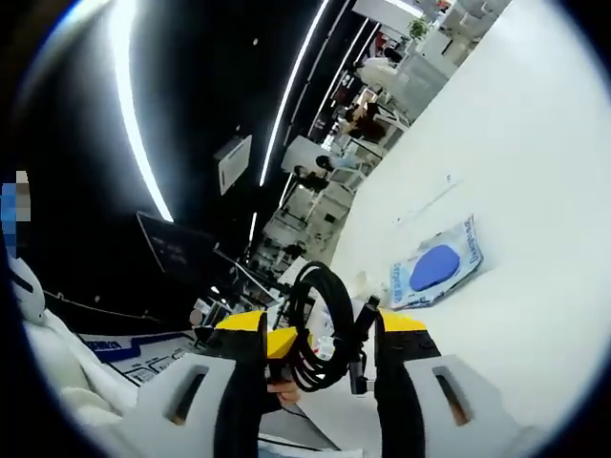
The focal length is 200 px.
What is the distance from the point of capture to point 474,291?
8.14 inches

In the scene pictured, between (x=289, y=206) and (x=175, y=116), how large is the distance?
12.311 ft

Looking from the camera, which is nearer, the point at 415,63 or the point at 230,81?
the point at 415,63

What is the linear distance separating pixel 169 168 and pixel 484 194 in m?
2.92

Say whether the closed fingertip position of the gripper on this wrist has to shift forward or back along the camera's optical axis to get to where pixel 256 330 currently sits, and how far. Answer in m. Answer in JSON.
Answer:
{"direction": "back", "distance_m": 0.048}

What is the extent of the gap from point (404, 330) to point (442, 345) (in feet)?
0.74

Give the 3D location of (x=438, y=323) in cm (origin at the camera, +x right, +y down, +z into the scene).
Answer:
(18.5, 15.5, 23.8)

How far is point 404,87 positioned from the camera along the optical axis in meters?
1.19

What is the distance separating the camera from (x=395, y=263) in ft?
1.34

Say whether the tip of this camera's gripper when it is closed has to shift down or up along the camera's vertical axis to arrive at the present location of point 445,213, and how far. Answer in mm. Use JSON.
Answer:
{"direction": "up", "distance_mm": 74}

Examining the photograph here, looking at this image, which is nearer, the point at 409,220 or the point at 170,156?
the point at 409,220

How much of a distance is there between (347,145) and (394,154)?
8.468 feet

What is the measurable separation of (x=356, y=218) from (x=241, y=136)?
3146 millimetres

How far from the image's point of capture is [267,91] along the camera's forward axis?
10.222 feet

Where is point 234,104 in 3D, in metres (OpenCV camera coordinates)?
(-1.292, -1.838, 2.568)

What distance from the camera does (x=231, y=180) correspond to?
3.51m

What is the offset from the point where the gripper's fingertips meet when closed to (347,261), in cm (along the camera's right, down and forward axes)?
(10.8, 10.3, 66.0)

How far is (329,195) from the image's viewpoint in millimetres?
4069

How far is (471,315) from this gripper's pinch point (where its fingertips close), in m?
0.22

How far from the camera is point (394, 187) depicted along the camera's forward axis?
705 mm

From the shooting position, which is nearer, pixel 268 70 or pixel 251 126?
pixel 268 70

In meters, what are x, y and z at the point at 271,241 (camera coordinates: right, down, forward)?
(-1.213, 0.526, 5.268)

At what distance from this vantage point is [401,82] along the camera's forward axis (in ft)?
3.88

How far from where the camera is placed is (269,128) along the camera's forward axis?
4086 millimetres

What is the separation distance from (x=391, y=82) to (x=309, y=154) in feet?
14.33

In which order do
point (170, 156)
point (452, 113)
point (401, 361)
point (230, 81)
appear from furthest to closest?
point (230, 81), point (170, 156), point (452, 113), point (401, 361)

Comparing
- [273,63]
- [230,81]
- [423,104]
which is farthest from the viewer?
[273,63]
